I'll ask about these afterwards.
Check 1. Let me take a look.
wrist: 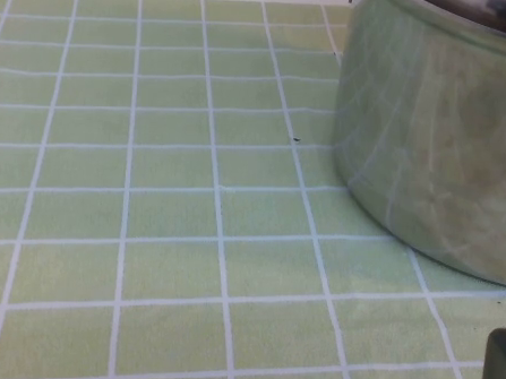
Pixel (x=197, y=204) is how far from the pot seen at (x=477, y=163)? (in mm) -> 152 millimeters.
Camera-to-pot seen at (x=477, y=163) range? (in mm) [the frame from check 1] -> 303 millimeters.
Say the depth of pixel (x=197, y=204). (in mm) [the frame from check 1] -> 378 millimeters.
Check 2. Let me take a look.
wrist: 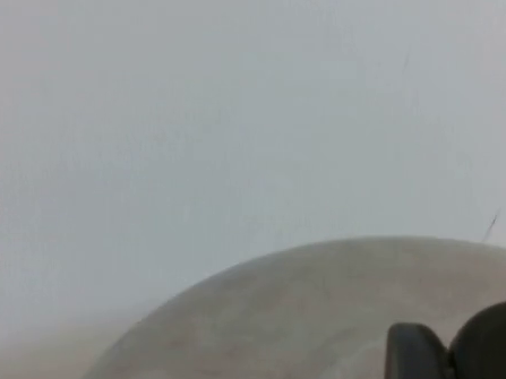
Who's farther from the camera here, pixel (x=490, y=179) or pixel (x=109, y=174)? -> Pixel (x=490, y=179).
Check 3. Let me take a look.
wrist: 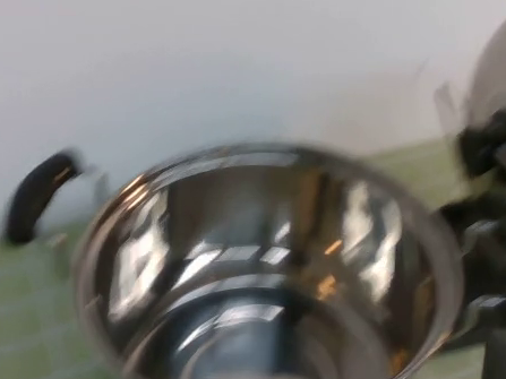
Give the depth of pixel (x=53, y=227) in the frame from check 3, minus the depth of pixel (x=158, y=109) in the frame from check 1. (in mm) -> 187 millimeters.
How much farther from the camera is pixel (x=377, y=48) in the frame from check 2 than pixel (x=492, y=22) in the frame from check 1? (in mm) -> 71 millimeters.
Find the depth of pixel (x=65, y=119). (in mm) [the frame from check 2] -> 298 millimeters.
